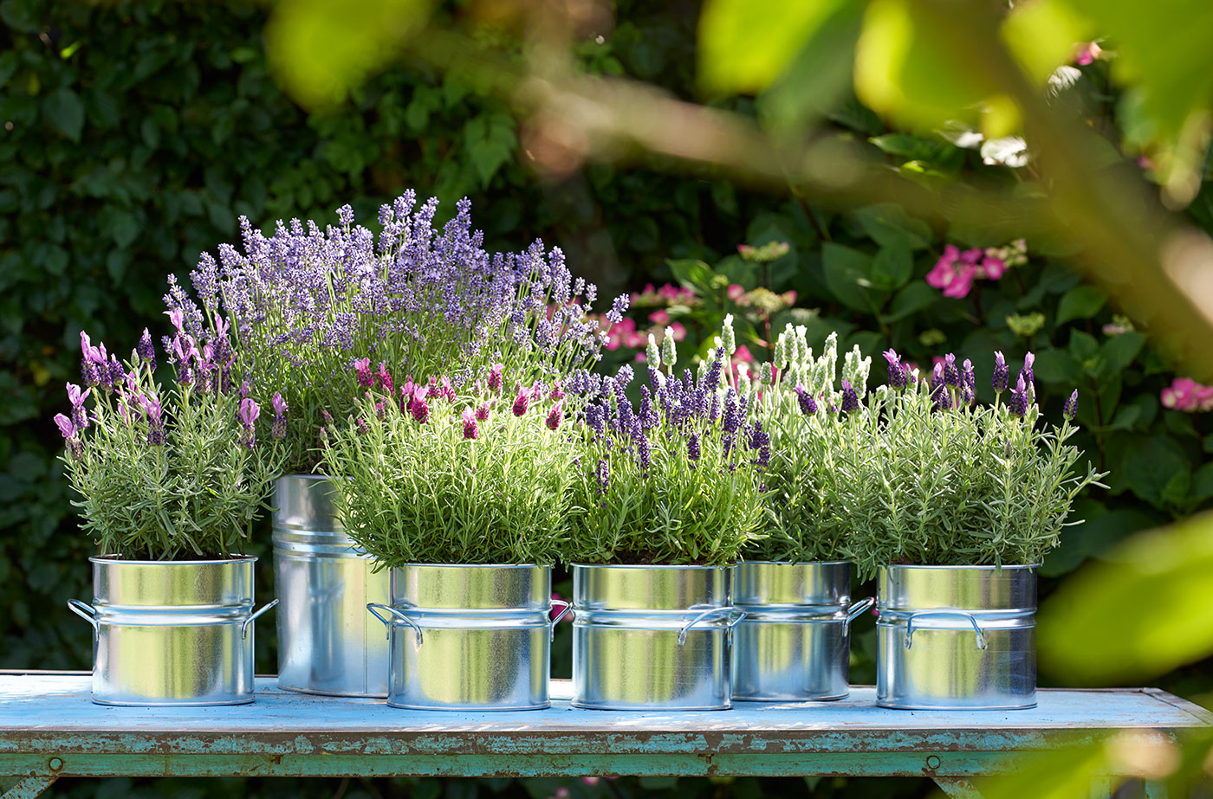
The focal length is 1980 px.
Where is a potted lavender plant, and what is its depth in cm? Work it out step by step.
Location: (388, 339)
Edges: (279, 681), (432, 202)
Apparent span = √((432 - 279)² + (681 - 202)²) = 503 px
Physical span ≈ 48.1 cm
Depth = focal length × physical span / apparent span = 1980 × 48.1 / 503 = 189.3 cm
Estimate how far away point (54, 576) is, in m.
2.59
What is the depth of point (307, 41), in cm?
74.1
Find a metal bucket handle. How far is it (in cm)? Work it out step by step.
Location: (943, 616)
Edges: (906, 619), (980, 627)
Apparent span = √((980 - 906)² + (627 - 619)²) = 74 px
Physical span ≈ 6.5 cm
Depth = focal length × physical span / apparent span = 1980 × 6.5 / 74 = 173.9 cm
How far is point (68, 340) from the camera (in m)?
2.62
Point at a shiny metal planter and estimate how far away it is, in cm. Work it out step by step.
Location: (324, 598)
Edges: (300, 474), (343, 695)
Apparent span = √((343 - 300)² + (695 - 474)²) = 225 px
Physical span ≈ 20.5 cm
Depth = focal length × physical span / apparent span = 1980 × 20.5 / 225 = 180.4 cm
